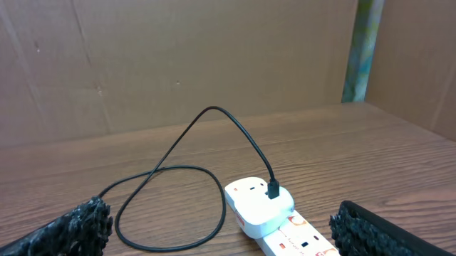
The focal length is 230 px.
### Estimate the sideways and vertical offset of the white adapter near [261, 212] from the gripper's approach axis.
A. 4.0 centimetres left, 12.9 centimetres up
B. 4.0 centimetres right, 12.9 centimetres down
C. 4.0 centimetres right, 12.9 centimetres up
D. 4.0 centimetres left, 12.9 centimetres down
B

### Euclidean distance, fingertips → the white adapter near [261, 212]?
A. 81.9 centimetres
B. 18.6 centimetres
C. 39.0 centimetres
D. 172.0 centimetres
B

